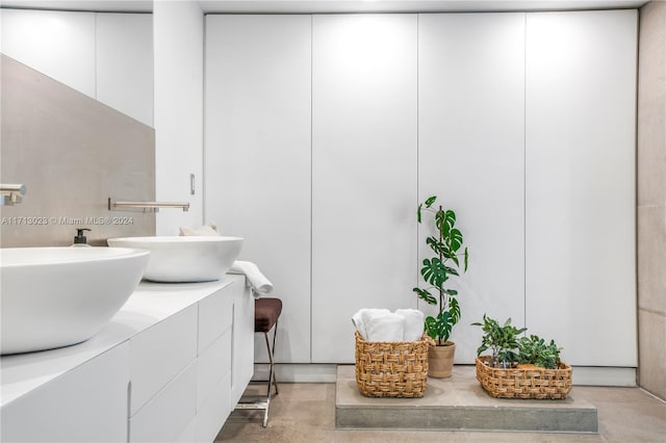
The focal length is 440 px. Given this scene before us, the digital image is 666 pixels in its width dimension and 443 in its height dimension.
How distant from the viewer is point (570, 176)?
2.69m

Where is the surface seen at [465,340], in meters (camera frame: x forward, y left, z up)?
(2.71, -0.82, -0.74)

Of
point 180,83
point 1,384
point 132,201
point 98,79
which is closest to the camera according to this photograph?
point 1,384

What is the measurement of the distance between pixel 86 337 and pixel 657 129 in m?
2.95

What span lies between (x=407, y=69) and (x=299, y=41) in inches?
27.6

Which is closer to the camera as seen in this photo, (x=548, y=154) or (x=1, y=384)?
(x=1, y=384)

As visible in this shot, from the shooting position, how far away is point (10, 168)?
1.16 metres

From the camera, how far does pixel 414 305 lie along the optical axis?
273cm

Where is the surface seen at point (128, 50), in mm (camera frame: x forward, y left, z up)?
(1698, 793, 664)

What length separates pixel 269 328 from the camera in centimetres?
219

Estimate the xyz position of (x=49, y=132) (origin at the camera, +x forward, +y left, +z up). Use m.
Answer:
(1.32, 0.85, 0.27)

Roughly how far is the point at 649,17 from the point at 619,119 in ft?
1.95

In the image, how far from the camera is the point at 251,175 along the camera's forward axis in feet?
9.00

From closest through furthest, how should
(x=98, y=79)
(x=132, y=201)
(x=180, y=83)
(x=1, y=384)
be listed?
(x=1, y=384)
(x=98, y=79)
(x=132, y=201)
(x=180, y=83)

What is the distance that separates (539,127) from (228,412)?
236 centimetres

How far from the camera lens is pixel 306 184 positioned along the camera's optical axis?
2736 mm

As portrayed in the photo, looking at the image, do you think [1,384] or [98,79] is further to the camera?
[98,79]

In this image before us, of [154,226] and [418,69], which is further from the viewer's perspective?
[418,69]

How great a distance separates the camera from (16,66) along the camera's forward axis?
1185 millimetres

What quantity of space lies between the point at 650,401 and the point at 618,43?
2115 millimetres

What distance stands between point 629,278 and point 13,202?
3.06 meters

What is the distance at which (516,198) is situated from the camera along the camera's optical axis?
2.70 meters

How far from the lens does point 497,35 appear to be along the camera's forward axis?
2.72 m
